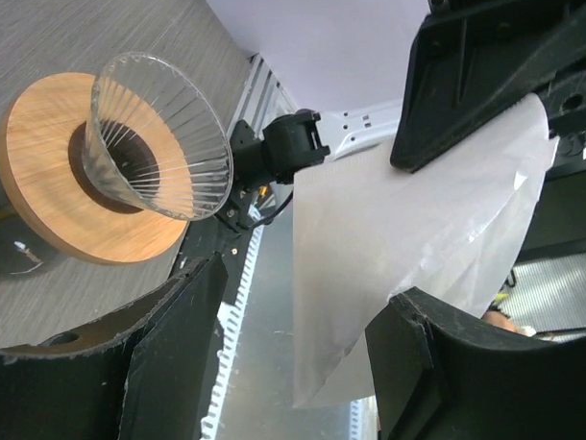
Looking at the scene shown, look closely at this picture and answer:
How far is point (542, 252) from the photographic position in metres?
4.113

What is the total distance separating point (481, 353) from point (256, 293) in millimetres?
508

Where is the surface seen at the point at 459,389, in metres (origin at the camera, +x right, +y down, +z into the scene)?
(0.027, 0.027, 0.060)

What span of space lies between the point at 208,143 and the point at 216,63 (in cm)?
42.5

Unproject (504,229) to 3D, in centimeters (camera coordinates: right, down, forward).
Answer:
(7.3, 0.3, 12.9)

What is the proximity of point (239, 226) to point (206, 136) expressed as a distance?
272mm

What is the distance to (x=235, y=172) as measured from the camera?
0.553 meters

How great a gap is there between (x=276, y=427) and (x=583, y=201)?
16.474 ft

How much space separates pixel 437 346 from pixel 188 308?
0.063 metres

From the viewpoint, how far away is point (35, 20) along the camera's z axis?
36.5 centimetres

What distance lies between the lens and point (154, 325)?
0.267 feet

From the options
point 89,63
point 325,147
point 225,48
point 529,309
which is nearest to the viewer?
point 89,63

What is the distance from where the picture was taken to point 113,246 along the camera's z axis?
0.704 ft

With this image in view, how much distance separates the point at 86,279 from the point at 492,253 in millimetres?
337

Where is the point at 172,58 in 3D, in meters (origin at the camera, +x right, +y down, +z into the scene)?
(-0.169, -0.227, 0.526)

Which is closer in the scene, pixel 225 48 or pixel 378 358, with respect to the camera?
pixel 378 358

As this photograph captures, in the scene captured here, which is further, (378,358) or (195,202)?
(195,202)

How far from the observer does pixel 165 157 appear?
0.860ft

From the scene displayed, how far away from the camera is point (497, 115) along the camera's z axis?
0.150 m

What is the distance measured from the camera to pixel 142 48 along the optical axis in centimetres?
48.1

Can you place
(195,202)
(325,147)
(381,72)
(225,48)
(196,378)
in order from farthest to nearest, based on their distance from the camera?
1. (381,72)
2. (225,48)
3. (325,147)
4. (195,202)
5. (196,378)

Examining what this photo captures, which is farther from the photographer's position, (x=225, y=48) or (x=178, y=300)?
(x=225, y=48)

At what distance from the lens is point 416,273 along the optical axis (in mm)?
119
